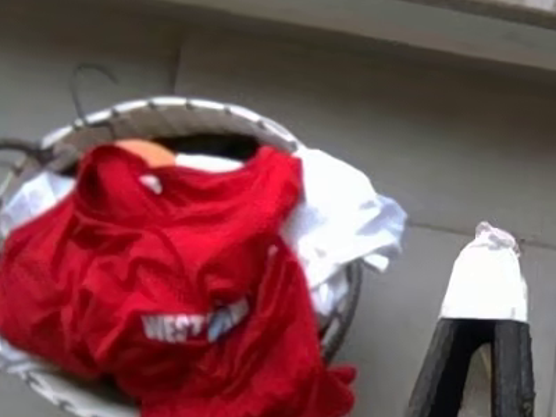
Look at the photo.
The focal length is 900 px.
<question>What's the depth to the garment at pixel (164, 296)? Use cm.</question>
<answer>90.1 cm</answer>
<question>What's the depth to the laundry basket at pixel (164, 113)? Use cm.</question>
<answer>98.9 cm</answer>
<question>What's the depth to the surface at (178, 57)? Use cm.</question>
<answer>133.4 cm</answer>
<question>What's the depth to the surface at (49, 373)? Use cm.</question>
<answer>98.0 cm</answer>
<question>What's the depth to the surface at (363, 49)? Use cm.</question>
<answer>129.9 cm</answer>
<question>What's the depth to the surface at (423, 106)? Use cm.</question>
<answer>129.0 cm</answer>
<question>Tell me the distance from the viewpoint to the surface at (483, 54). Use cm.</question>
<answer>121.2 cm</answer>
